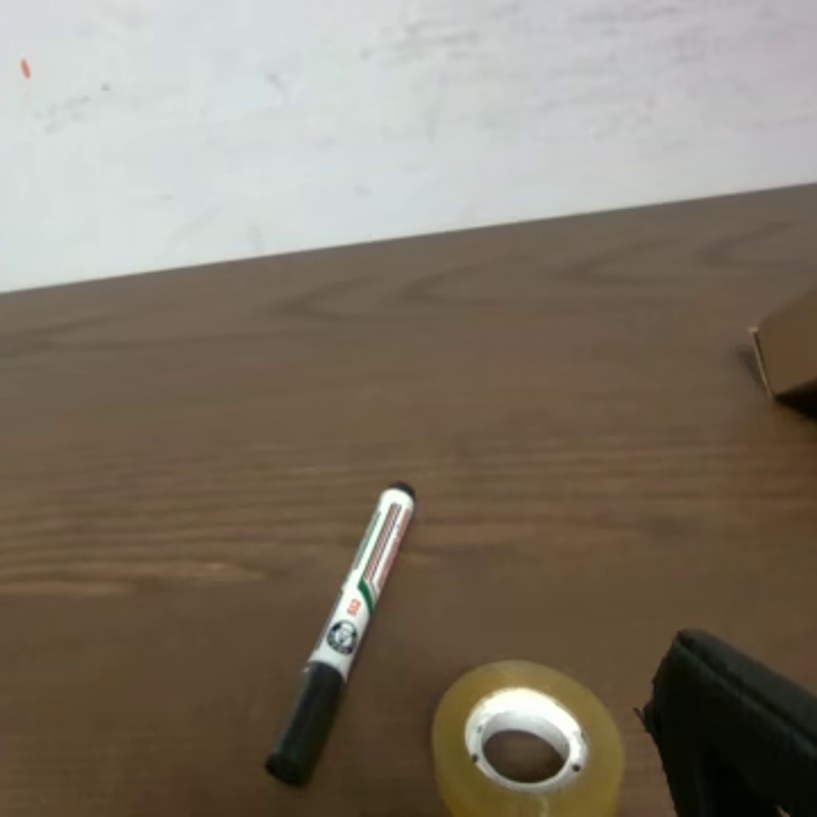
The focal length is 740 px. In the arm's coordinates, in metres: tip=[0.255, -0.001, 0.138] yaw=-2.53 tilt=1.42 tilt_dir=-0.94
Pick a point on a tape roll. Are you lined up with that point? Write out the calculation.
Tape roll: at (514, 695)
Going straight down, the gripper lands: below the image
Offset right in the image ≈ 0.050 m
Offset up in the image ≈ 0.081 m
Image right, in the arm's axes = (cos(yaw), sin(yaw)) = (cos(-2.53), sin(-2.53)) = (-0.819, -0.574)
Image up, in the arm's axes = (-sin(yaw), cos(yaw)) = (0.574, -0.819)
Move = offset right · image right + offset up · image up = 0.050 · (-0.819, -0.574) + 0.081 · (0.574, -0.819) = (0.006, -0.095) m
New position = tip + move = (0.255, -0.001) + (0.006, -0.095) = (0.261, -0.096) m
Length of the move = √(0.006² + (-0.095)²) = 0.095 m
Lined up (within 0.02 m)? 0.095 ≥ 0.02, so no
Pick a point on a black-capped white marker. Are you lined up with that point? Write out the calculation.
Black-capped white marker: at (327, 670)
Going straight down, the gripper lands: below the image
Offset right in the image ≈ -0.010 m
Offset up in the image ≈ 0.101 m
Image right, in the arm's axes = (cos(yaw), sin(yaw)) = (cos(-2.53), sin(-2.53)) = (-0.819, -0.574)
Image up, in the arm's axes = (-sin(yaw), cos(yaw)) = (0.574, -0.819)
Move = offset right · image right + offset up · image up = -0.010 · (-0.819, -0.574) + 0.101 · (0.574, -0.819) = (0.066, -0.077) m
New position = tip + move = (0.255, -0.001) + (0.066, -0.077) = (0.321, -0.078) m
Length of the move = √(0.066² + (-0.077)²) = 0.101 m
Lined up (within 0.02 m)? 0.101 ≥ 0.02, so no
